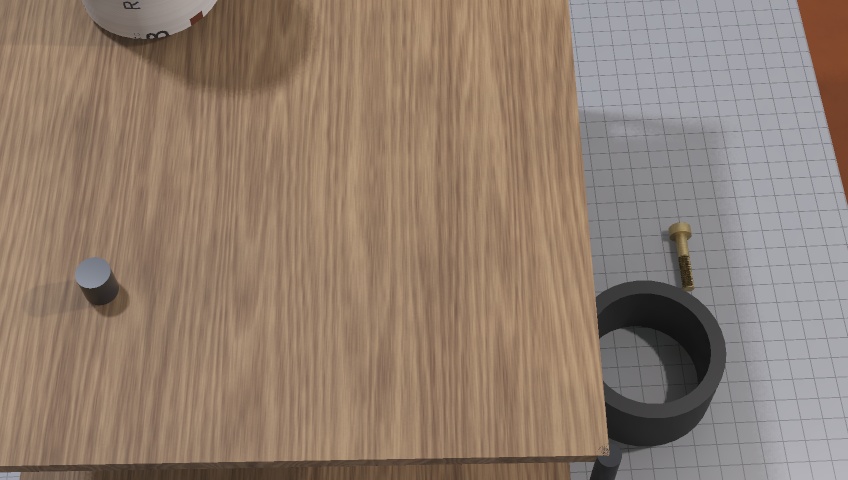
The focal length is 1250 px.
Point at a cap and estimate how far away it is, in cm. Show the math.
Position in the image: (97, 281)
Edges: (86, 259), (107, 302)
Span in the image = √((107 − 86)² + (302 − 259)²) = 48 px
Physical span ≈ 2.0 cm
Depth = focal length × physical span / span in the image = 1250 × 2.0 / 48 = 52.1 cm
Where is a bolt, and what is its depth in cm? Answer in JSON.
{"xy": [681, 238], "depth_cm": 86.2}
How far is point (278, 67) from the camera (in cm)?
58.2
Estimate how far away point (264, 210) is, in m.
0.54
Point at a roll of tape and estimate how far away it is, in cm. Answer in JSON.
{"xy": [683, 328], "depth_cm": 81.6}
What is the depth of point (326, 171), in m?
0.55
